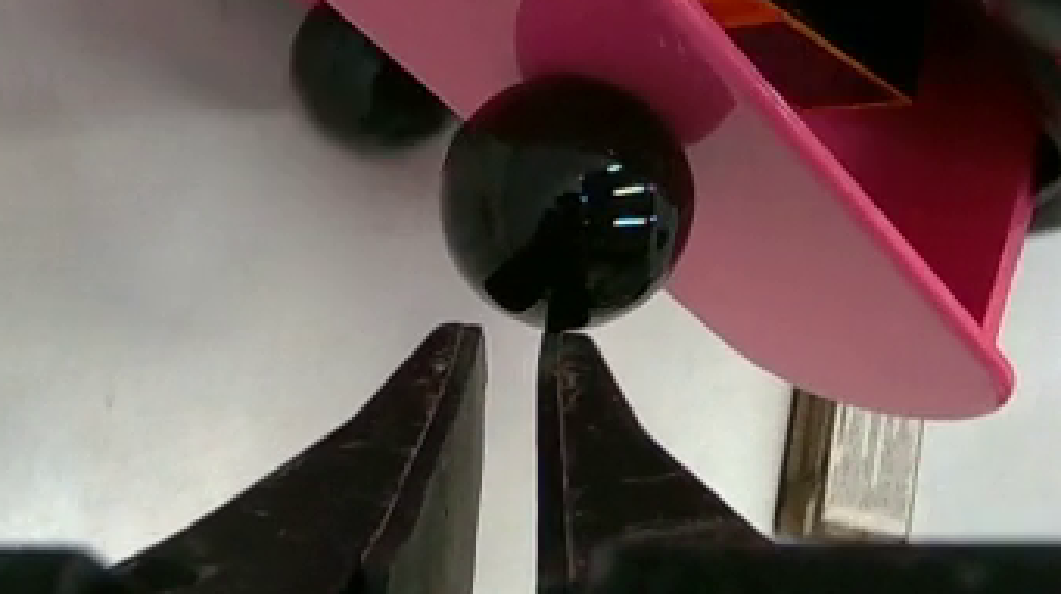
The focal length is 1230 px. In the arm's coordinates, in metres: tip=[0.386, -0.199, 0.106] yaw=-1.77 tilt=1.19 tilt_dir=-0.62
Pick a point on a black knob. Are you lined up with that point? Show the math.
Black knob: pixel (564, 175)
Going straight down, the gripper lands at: (164, 360)
Offset right in the picture ≈ -0.005 m (measured in the arm's xy plane; from this camera angle, the point appears right of the landing spot)
Offset up in the picture ≈ 0.020 m
Picture right, in the arm's axes = (cos(yaw), sin(yaw)) = (cos(-1.77), sin(-1.77)) = (-0.198, -0.980)
Picture up, in the arm's axes = (-sin(yaw), cos(yaw)) = (0.980, -0.198)
Move = offset right × picture right + offset up × picture up = -0.005 × (-0.198, -0.980) + 0.020 × (0.980, -0.198) = (0.021, 0.001) m
Target = tip + move = (0.386, -0.199) + (0.021, 0.001) = (0.407, -0.198) m
Length of the move = √(0.021² + 0.001²) = 0.021 m
Lined up (within 0.02 m)? 0.021 ≥ 0.02, so no
